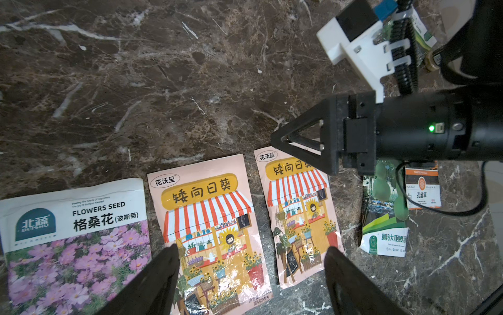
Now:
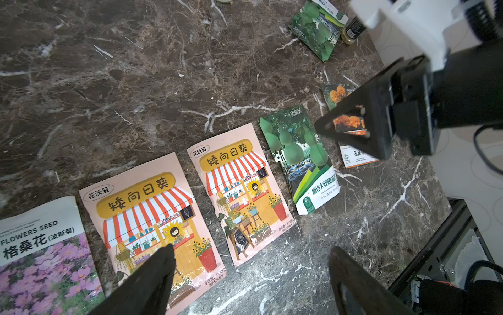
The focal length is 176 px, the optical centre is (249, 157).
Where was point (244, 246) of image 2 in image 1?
[293, 270]
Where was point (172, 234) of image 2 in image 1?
[227, 241]
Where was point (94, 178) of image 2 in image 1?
[163, 164]
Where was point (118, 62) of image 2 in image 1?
[202, 44]
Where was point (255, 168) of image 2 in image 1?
[316, 188]
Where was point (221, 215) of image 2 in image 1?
[277, 230]
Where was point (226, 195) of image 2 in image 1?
[285, 210]
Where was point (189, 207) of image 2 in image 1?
[247, 216]
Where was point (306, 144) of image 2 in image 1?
hidden
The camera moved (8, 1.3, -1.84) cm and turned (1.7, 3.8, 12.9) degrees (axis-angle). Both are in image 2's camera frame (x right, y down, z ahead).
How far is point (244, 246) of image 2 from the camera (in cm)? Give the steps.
Match in image 1: (293, 270)
Lens distortion: small, but non-square pixels can throw off triangulation
Estimated depth ≈ 25.1 cm
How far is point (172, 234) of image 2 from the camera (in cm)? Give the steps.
Match in image 1: (227, 241)
Lens distortion: small, but non-square pixels can throw off triangulation
Estimated depth ≈ 22.4 cm
